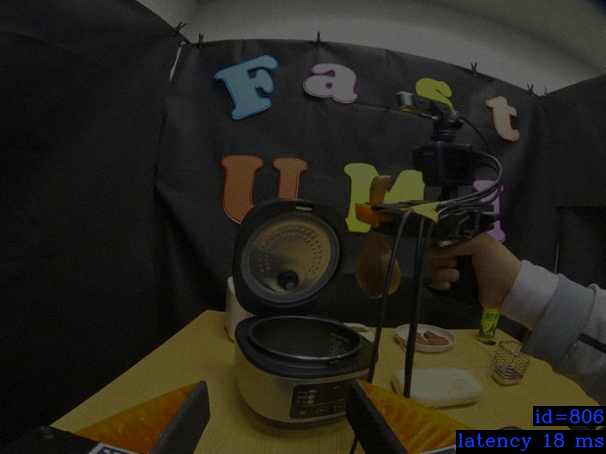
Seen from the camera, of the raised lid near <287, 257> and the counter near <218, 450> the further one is the raised lid.
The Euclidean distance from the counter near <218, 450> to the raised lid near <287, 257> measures 40.7 centimeters.
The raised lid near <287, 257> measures 21.3 centimeters across.
